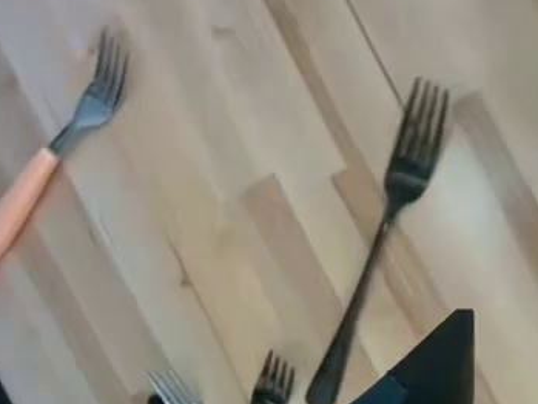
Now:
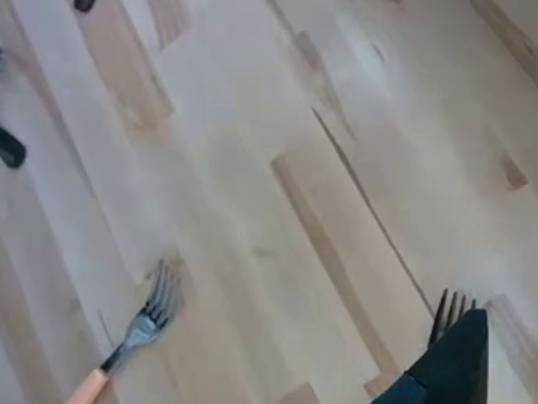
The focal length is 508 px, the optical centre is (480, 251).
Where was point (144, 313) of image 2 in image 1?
[91, 92]
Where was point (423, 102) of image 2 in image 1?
out of view
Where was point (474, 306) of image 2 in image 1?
[446, 101]
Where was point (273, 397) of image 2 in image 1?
[236, 185]
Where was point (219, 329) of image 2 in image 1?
[176, 113]
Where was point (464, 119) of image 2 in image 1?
out of view
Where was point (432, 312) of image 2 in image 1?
[401, 103]
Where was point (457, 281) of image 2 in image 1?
[429, 73]
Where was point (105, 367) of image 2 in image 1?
[54, 147]
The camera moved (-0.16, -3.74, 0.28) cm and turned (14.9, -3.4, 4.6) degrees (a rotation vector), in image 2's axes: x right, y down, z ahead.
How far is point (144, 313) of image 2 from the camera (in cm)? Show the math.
In image 1: (91, 92)
Lens distortion: too large to triangulate
Estimated depth ≈ 33.8 cm
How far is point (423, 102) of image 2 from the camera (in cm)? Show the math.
In image 1: out of view, so can't triangulate
Estimated depth ≈ 30.5 cm
